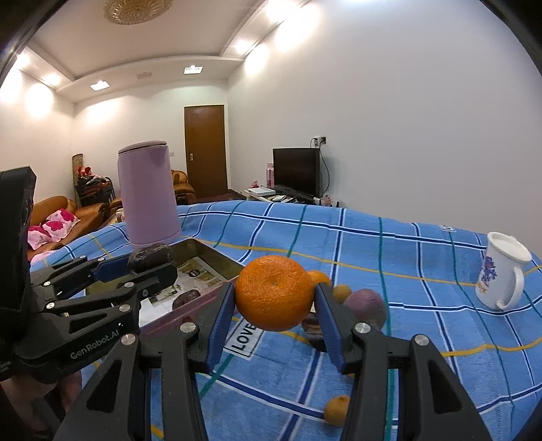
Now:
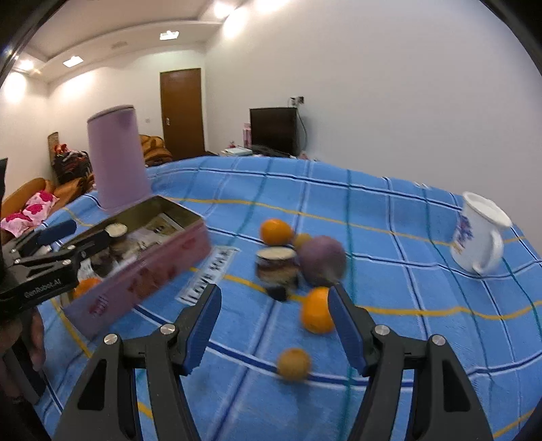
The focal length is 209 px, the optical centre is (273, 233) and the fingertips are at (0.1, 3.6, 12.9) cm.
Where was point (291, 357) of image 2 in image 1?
[338, 404]
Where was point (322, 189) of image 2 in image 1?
[356, 238]
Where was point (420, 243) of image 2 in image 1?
[448, 287]
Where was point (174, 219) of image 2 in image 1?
[210, 263]
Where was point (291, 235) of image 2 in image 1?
[330, 286]
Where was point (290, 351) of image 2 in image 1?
[337, 399]
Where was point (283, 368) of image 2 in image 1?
[331, 413]
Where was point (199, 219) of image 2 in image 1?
[236, 266]
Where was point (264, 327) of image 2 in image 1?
[311, 377]
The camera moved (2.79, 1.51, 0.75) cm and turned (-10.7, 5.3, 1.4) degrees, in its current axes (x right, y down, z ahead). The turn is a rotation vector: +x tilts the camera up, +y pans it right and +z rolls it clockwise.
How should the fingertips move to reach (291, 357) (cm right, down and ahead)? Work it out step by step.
Match in image 1: (338, 404)
Lens distortion: too large to triangulate
Estimated depth ~ 12.6 cm
Right of the camera ~ 1.2 cm
Down from the camera ~ 8.6 cm
From the fingertips = (right, down, depth) - fingertips = (1.2, 8.6, 12.6) - (0.1, 3.6, 12.9) = (1.1, 5.0, -0.3) cm
If I closed now, would that point be between the fingertips? no
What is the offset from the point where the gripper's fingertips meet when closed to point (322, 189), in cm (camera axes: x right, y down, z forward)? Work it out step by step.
Match in image 1: (356, 238)
Lens distortion: too large to triangulate
Estimated depth ~ 35.3 cm
Right of the camera ~ 8.7 cm
Down from the camera ~ -7.7 cm
From the fingertips = (right, down, depth) - fingertips = (8.7, -7.7, 35.3) - (0.1, 3.6, 12.9) = (8.6, -11.3, 22.4) cm
If I closed now, would that point be between the fingertips? no
